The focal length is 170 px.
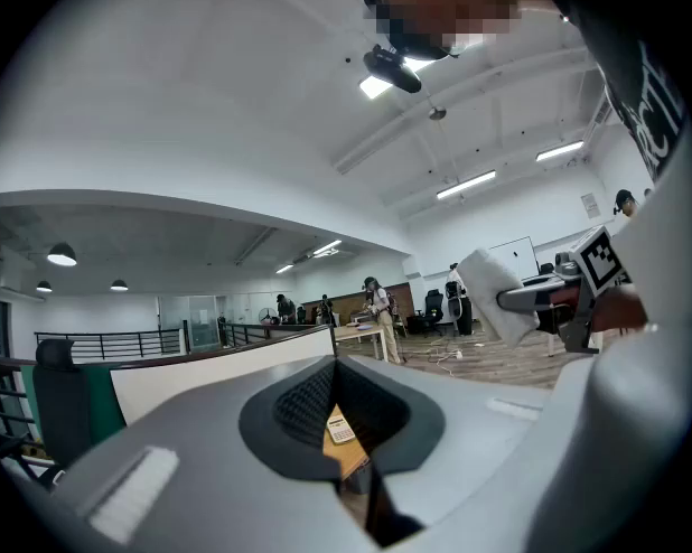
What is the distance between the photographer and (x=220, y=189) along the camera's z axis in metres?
1.200

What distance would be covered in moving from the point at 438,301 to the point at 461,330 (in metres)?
1.068

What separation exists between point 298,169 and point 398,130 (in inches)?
69.39

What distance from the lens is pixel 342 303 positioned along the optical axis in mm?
6167

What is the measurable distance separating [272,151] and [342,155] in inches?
56.95

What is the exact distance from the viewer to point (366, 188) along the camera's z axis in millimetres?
3491

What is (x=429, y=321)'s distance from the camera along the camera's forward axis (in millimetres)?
4306

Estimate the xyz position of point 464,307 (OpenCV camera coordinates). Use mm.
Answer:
(2595, 680, 3272)

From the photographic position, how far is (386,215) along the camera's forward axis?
13.160ft

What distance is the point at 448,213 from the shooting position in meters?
4.238

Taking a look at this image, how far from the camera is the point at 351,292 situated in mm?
6054

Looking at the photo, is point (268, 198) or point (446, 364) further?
point (446, 364)

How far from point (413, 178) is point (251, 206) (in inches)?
144.64

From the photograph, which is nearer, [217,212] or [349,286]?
[217,212]

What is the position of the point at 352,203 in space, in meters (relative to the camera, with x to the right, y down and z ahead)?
(0.115, -1.322, 2.892)

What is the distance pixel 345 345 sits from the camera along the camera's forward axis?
15.308 feet

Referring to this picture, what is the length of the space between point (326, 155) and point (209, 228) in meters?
3.346

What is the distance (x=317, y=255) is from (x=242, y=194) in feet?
13.733

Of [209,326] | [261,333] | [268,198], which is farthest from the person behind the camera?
[209,326]

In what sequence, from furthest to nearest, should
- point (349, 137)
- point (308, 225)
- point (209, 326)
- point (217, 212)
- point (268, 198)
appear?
point (209, 326), point (349, 137), point (308, 225), point (268, 198), point (217, 212)

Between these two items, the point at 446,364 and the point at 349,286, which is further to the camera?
the point at 349,286

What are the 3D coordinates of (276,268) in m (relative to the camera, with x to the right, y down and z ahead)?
(-2.904, -0.347, 6.682)

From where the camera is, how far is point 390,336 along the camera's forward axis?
272.8 centimetres
